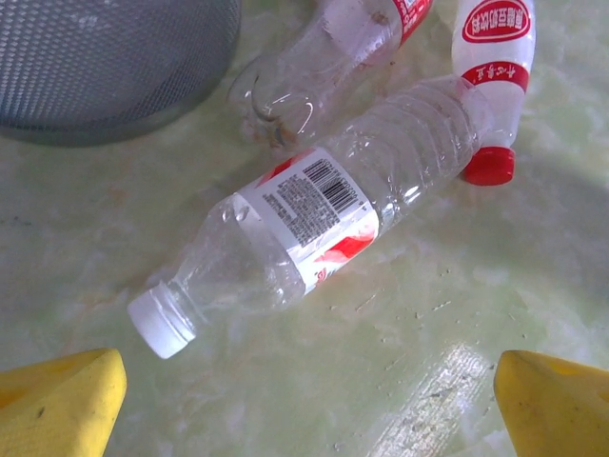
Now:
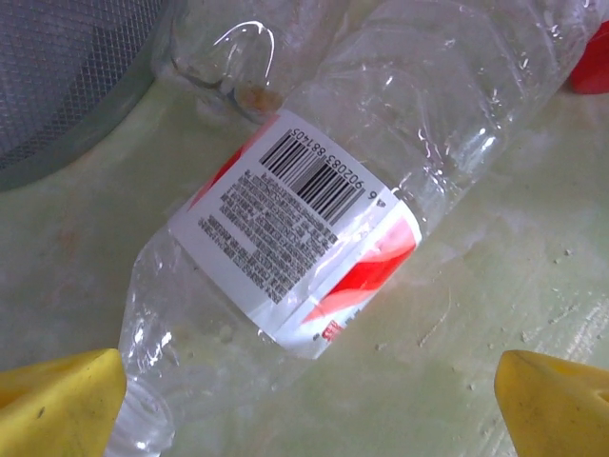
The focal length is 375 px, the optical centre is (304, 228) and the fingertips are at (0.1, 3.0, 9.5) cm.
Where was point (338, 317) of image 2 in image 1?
[327, 267]
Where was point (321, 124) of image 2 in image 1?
[339, 160]
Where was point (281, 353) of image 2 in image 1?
[297, 277]
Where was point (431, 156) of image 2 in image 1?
[392, 191]
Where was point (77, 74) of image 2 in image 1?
[164, 81]
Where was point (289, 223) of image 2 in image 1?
[316, 207]
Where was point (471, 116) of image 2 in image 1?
[414, 177]
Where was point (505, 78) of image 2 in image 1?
[433, 162]
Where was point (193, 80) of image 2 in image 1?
[259, 114]
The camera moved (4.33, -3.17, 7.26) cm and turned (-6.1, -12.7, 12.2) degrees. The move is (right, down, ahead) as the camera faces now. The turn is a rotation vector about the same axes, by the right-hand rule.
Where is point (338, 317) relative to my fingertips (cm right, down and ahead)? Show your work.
In image 1: (327, 267)
Lens distortion: small
Corrected for the turn = (327, 267) rotated by (6.1, 12.7, -12.2) degrees = (416, 213)
Parallax in y = 213 - 317 = -104 px
Pixels from centre = 213 - 228 = -15 px
Depth = (focal length * move down - pixels from centre * move ahead) / parallax = (375 * (-3.17) - (-15) * 7.26) / (-104) = (-1188.75 - (-108.9)) / (-104) = -1079.85 / (-104) = 10.4 cm
Right of the camera = (x - centre x) * depth / focal length = (338 - 304) * 10.4 / 375 = 0.9 cm
Down from the camera = (y - centre y) * depth / focal length = (317 - 228) * 10.4 / 375 = 2.5 cm
From the fingertips = (right, down, depth) - fingertips = (0.9, 2.5, 10.4) - (0.1, 3.0, 9.5) = (0.8, -0.5, 0.9) cm
Is that point where the fingertips would close? maybe
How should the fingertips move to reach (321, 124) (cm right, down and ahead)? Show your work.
In image 1: (339, 160)
Lens distortion: small
Corrected for the turn = (339, 160) rotated by (6.1, 12.7, -12.2) degrees = (407, 98)
Parallax in x = 407 - 321 = 86 px
Pixels from centre = 407 - 304 = 103 px
Depth = (focal length * move right - pixels from centre * move ahead) / parallax = (375 * 4.33 - 103 * 7.26) / 86 = (1623.75 - 747.78) / 86 = 875.97 / 86 = 10.2 cm
Right of the camera = (x - centre x) * depth / focal length = (321 - 304) * 10.2 / 375 = 0.5 cm
Down from the camera = (y - centre y) * depth / focal length = (124 - 228) * 10.2 / 375 = -2.8 cm
From the fingertips = (right, down, depth) - fingertips = (0.5, -2.8, 10.2) - (0.1, 3.0, 9.5) = (0.4, -5.8, 0.7) cm
Is that point where the fingertips would close? no
